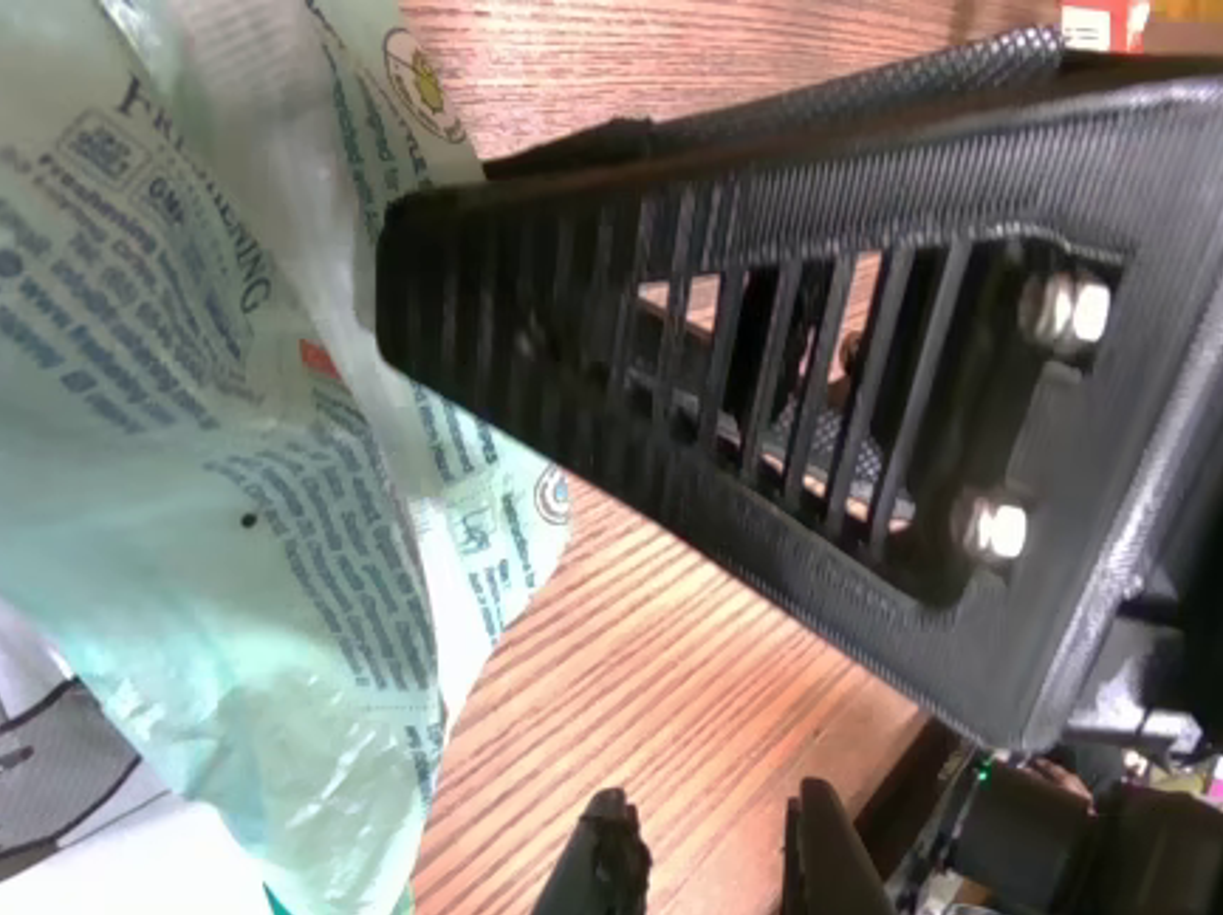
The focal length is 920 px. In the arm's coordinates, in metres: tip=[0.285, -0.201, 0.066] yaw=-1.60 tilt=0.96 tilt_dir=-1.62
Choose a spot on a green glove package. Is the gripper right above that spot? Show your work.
Green glove package: pixel (18, 108)
Going straight down, the gripper lands at: (286, 586)
Gap right in the picture: about -0.017 m
Gap up in the picture: about 0.068 m
Picture right, in the arm's axes = (cos(yaw), sin(yaw)) = (cos(-1.60), sin(-1.60)) = (-0.029, -1.000)
Picture up, in the arm's axes = (-sin(yaw), cos(yaw)) = (1.000, -0.029)
Move = gap right * picture right + gap up * picture up = -0.017 * (-0.029, -1.000) + 0.068 * (1.000, -0.029) = (0.068, 0.015) m
Target = tip + move = (0.285, -0.201) + (0.068, 0.015) = (0.353, -0.186) m
Distance to move = sqrt(0.068^2 + 0.015^2) = 0.070 m
Lined up (within 0.02 m)? 0.070 >= 0.02, so no
